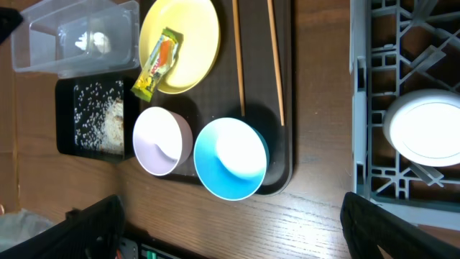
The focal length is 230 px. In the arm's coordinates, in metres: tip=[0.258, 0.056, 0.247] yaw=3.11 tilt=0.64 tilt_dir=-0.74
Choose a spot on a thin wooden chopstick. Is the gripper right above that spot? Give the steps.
Thin wooden chopstick: at (274, 44)
Spot straight below the gripper: (319, 149)
Error right in the image ≈ -0.064 m
Error up in the image ≈ 0.150 m
Image right, in the arm's axes = (cos(yaw), sin(yaw)) = (cos(3.11), sin(3.11)) = (-1.000, 0.032)
Image up, in the arm's axes = (-sin(yaw), cos(yaw)) = (-0.032, -1.000)
Move = error right × image right + error up × image up = -0.064 × (-1.000, 0.032) + 0.150 × (-0.032, -1.000) = (0.059, -0.152) m
Target = tip + move = (0.258, 0.056) + (0.059, -0.152) = (0.317, -0.096) m
Distance to move = √(0.059² + (-0.152)²) = 0.163 m
Lined up (within 0.02 m)? 0.163 ≥ 0.02, so no
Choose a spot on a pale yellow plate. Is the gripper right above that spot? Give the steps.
Pale yellow plate: at (187, 16)
Spot straight below the gripper: (319, 149)
Error right in the image ≈ -0.222 m
Error up in the image ≈ 0.222 m
Image right, in the arm's axes = (cos(yaw), sin(yaw)) = (cos(3.11), sin(3.11)) = (-1.000, 0.032)
Image up, in the arm's axes = (-sin(yaw), cos(yaw)) = (-0.032, -1.000)
Move = error right × image right + error up × image up = -0.222 × (-1.000, 0.032) + 0.222 × (-0.032, -1.000) = (0.215, -0.229) m
Target = tip + move = (0.258, 0.056) + (0.215, -0.229) = (0.473, -0.173) m
Distance to move = √(0.215² + (-0.229)²) = 0.314 m
Lined up (within 0.02 m)? 0.314 ≥ 0.02, so no
